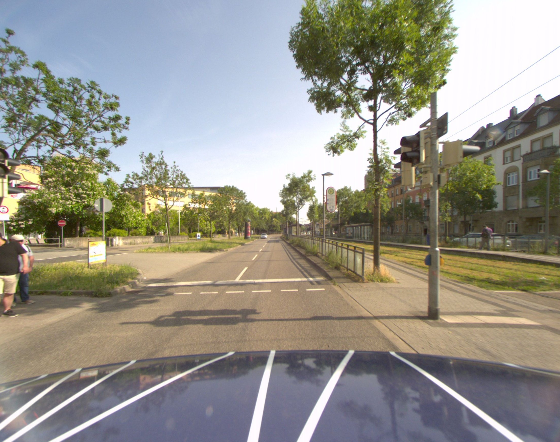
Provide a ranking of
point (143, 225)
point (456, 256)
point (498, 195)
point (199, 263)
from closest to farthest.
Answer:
point (199, 263)
point (456, 256)
point (143, 225)
point (498, 195)

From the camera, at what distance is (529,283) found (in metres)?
7.53

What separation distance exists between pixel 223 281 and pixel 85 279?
4.45 meters

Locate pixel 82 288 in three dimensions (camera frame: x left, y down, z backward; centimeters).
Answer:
(577, 197, -648)

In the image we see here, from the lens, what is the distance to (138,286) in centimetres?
746

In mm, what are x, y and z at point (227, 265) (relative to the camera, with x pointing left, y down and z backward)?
(2822, 2377, -12077)

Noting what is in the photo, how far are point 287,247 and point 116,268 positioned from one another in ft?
53.2

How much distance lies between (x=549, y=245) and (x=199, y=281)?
59.1 feet

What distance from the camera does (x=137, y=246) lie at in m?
22.8

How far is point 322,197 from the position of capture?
1268 cm

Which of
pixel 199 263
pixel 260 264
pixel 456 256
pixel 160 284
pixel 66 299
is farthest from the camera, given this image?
pixel 456 256

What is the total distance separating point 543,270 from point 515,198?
1363 inches

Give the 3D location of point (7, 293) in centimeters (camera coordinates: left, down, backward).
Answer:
(529, 140, -425)

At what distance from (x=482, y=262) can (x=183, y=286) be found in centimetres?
1495

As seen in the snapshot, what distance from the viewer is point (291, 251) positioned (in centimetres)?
1910

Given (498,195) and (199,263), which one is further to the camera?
(498,195)

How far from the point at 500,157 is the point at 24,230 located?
6023 centimetres

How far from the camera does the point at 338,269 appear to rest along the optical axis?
868cm

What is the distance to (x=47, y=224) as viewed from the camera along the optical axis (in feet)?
68.8

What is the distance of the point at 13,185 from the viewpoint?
14.0 feet

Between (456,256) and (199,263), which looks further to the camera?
(456,256)

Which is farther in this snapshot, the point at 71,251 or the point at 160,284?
the point at 71,251

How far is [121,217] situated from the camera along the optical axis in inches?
991
